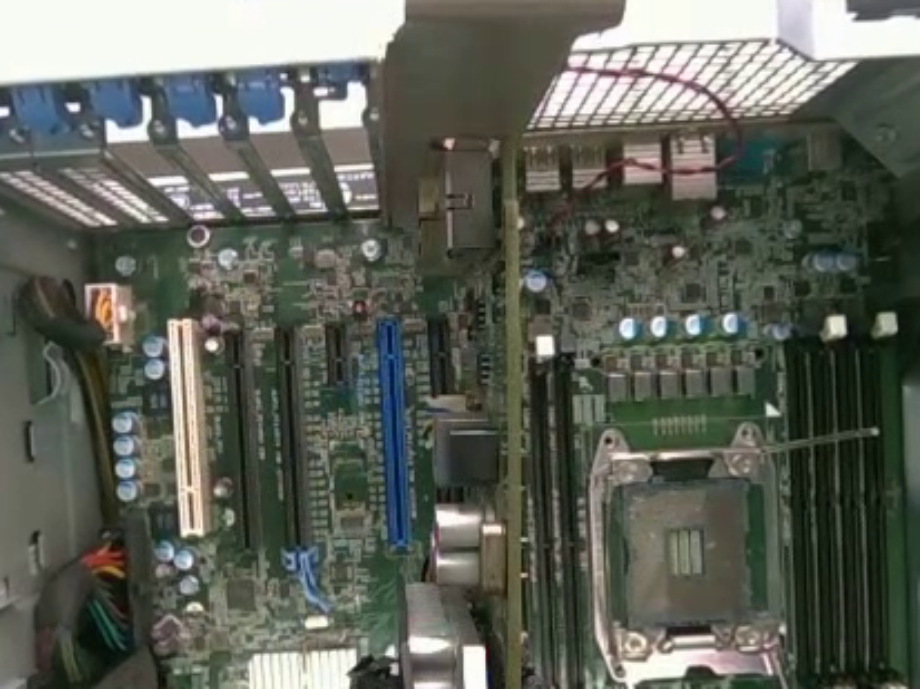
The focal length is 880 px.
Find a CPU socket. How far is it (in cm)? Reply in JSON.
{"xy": [684, 565], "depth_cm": 35.6}
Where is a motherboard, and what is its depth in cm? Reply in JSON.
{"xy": [713, 531], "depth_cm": 35.6}
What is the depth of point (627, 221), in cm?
35.3
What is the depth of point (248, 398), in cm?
35.7
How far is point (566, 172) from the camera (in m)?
0.34
